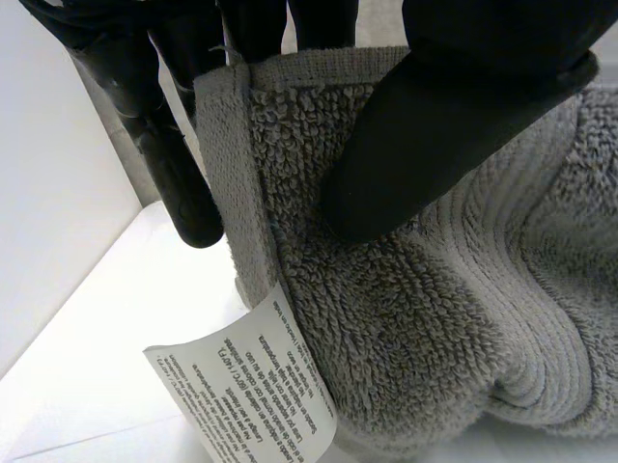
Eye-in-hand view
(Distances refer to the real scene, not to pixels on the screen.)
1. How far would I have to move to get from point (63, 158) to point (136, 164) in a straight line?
approx 196 mm
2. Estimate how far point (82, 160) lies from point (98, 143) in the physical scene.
About 76 mm, straight-line.
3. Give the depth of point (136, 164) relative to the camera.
Depth: 694 mm.
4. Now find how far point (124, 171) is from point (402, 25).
Best guess: 553 mm.
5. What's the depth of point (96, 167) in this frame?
That's 582 mm.
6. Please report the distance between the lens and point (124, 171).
Its depth is about 686 mm.
